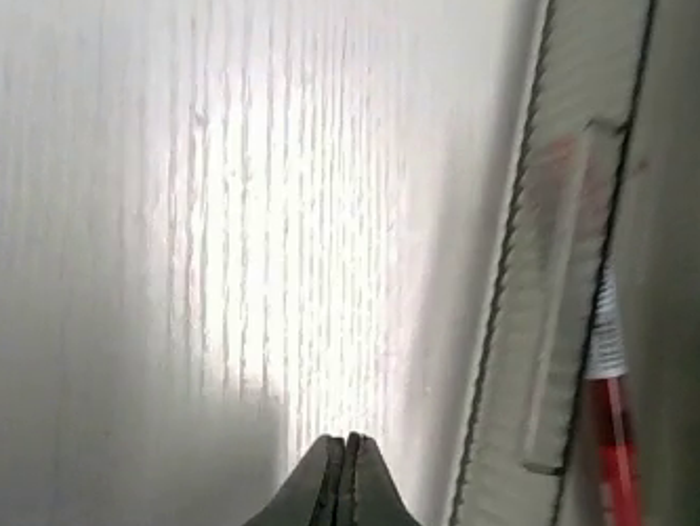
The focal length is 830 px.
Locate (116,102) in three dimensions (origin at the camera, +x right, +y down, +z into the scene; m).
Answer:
(-0.052, -0.035, 0.192)

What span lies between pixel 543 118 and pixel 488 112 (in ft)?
0.046

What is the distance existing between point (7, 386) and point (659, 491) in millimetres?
167

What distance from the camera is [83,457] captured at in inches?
7.25

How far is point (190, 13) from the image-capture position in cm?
19.7

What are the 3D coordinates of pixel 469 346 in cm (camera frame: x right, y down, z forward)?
(3.0, 2.1, 20.7)

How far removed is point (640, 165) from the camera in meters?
0.221

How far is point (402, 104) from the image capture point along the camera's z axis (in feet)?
0.680

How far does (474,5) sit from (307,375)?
0.332ft

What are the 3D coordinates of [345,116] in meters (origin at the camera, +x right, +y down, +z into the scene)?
(-0.001, -0.035, 0.204)

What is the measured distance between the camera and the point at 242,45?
0.199 metres

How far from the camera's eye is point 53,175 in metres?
0.188

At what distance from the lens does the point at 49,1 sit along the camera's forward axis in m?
0.191

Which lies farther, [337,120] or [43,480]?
[337,120]

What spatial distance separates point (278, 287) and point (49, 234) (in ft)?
0.171

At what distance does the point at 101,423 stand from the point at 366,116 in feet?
0.313

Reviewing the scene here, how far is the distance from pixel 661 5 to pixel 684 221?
0.190ft

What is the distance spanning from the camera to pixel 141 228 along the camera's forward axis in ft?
0.627

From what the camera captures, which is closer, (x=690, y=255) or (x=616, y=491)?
(x=616, y=491)

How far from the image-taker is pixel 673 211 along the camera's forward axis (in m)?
0.222
